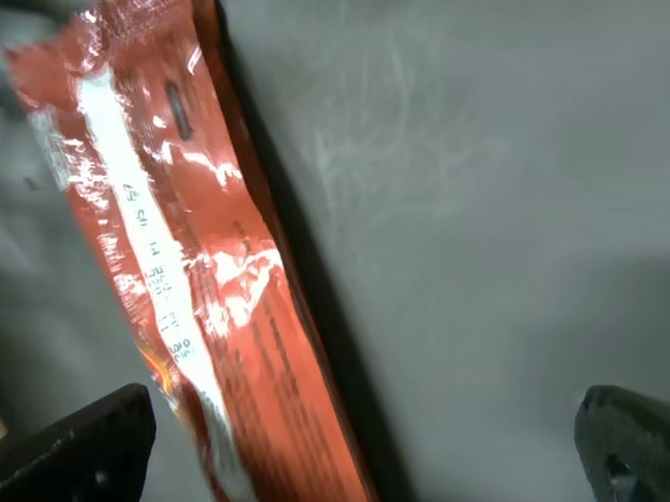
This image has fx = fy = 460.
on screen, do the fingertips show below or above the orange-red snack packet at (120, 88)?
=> below
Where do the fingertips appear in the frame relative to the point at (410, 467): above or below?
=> above
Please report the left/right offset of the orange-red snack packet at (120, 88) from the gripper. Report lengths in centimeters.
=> left: 5.3
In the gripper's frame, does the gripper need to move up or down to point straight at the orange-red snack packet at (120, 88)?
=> up
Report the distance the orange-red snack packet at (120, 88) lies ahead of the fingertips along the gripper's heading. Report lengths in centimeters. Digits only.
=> 3.6
